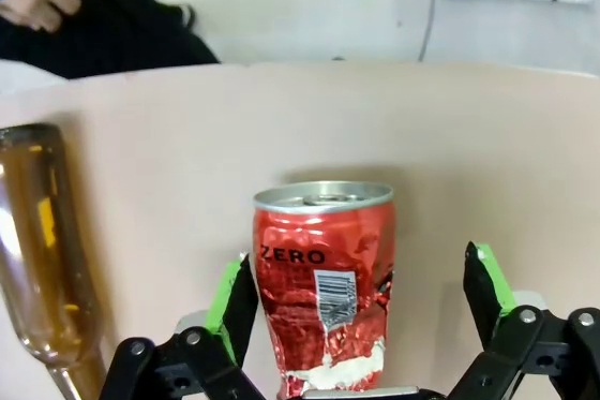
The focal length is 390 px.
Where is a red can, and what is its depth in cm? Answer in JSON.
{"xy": [323, 304], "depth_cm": 12.6}
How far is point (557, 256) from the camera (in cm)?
15.8
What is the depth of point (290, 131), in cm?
15.9
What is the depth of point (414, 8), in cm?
106.5
